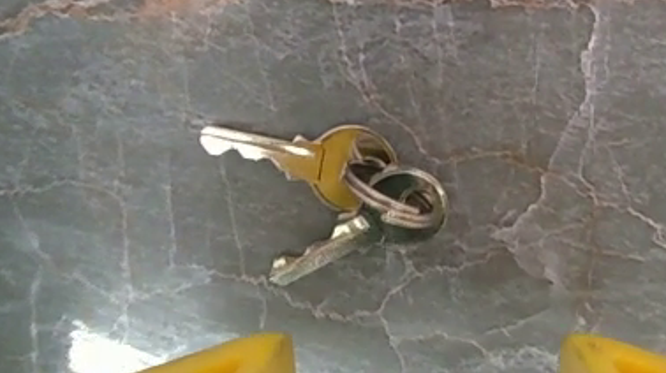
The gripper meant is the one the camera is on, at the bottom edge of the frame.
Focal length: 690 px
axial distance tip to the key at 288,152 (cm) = 2.4
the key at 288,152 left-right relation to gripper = left
